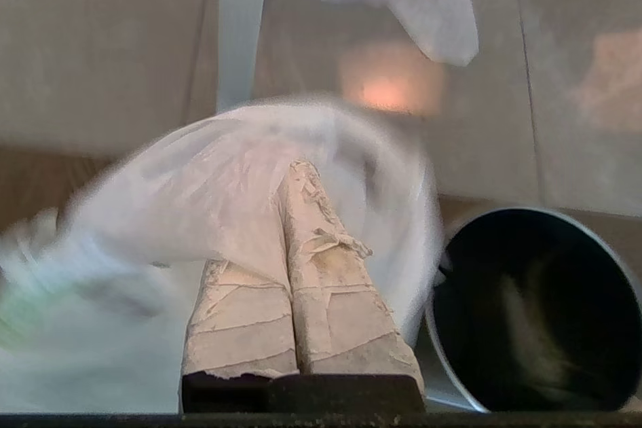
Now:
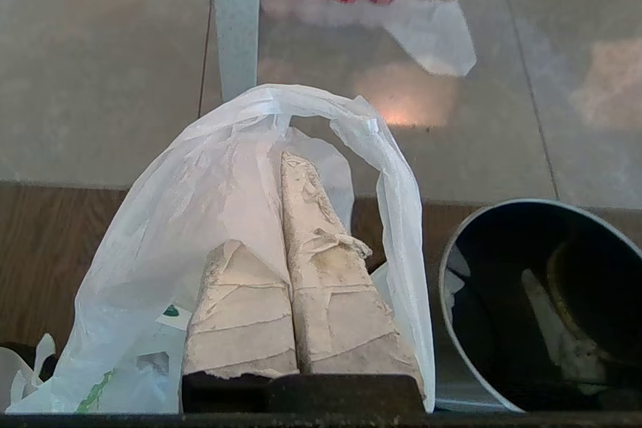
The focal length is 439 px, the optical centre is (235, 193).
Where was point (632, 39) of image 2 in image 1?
[634, 40]
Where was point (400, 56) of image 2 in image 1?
[402, 38]
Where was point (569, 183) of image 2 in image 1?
[556, 184]
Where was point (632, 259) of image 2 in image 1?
[615, 273]
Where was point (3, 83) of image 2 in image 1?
out of view
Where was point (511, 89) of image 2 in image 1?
[510, 82]
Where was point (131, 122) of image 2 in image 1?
[119, 87]
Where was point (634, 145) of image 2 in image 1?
[623, 149]
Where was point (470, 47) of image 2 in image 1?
[474, 36]
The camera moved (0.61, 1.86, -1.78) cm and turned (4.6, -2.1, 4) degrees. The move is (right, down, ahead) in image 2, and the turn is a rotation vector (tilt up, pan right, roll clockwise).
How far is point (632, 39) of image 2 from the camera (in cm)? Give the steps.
Same point in image 1: (634, 40)
Lens distortion: too large to triangulate
Depth by eye ≈ 86.8 cm
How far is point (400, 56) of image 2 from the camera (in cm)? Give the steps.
Same point in image 1: (402, 38)
Lens distortion: small
Corrected for the turn = (402, 38) rotated by (-4.6, 2.1, -4) degrees = (406, 63)
Shift in y = 63 - 56 = 7 px, too small to triangulate
Depth by eye ≈ 84.5 cm
